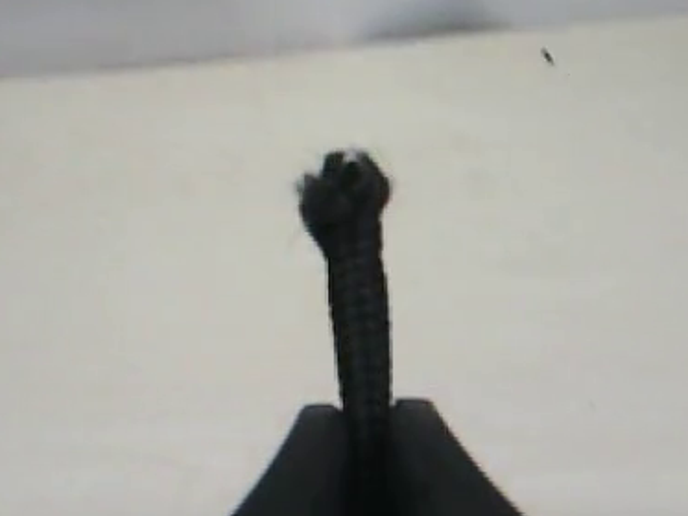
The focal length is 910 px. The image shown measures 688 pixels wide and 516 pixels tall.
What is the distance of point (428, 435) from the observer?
110mm

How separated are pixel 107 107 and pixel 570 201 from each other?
0.181 meters

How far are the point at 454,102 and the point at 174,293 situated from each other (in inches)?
5.02

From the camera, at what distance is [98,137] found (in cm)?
35.4

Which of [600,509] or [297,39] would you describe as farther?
[297,39]

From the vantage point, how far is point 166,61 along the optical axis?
367 millimetres

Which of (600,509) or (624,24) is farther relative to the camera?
(624,24)

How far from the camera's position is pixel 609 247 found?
318 mm

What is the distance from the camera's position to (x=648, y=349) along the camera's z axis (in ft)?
0.995

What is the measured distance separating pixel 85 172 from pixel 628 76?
0.209 m

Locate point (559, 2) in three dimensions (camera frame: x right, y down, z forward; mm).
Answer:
(83, -99, 355)

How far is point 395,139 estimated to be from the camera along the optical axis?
342mm

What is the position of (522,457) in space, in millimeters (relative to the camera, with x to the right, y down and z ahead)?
(57, 64, 293)

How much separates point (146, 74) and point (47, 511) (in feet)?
0.560

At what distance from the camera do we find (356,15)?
0.355 meters

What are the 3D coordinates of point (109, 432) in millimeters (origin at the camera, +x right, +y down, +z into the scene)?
(-79, 59, 307)

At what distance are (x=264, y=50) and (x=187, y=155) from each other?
5.6 cm

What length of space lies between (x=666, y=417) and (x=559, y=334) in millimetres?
42

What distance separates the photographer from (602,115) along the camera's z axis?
0.339m

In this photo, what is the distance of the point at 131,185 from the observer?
0.344m
